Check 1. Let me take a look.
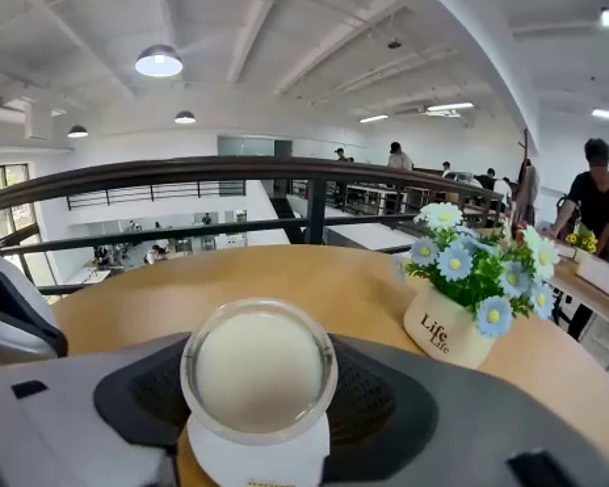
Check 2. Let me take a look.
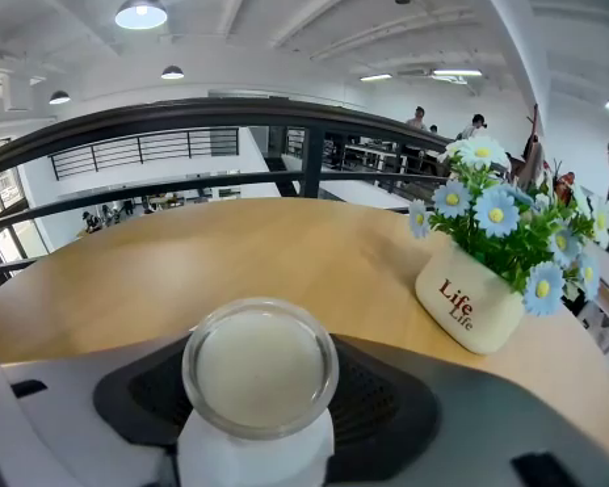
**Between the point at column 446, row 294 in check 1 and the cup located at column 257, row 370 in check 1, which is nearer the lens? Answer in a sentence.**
The cup located at column 257, row 370 in check 1 is closer to the camera.

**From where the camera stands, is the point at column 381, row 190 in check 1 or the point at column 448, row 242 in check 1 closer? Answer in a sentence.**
The point at column 448, row 242 in check 1 sits closer.

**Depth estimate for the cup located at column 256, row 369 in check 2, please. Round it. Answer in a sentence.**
The camera is 7 cm from the cup located at column 256, row 369 in check 2.

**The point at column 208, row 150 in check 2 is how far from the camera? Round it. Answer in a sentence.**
It's 493 cm away.

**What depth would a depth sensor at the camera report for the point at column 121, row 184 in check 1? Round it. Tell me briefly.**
About 41 cm from the camera.

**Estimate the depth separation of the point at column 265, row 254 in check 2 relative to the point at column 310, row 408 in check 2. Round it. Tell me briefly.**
About 19 cm.

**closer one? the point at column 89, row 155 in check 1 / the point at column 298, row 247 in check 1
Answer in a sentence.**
Pretty sure it's the point at column 298, row 247 in check 1.

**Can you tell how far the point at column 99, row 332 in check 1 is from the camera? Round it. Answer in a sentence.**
It's about 16 cm away.

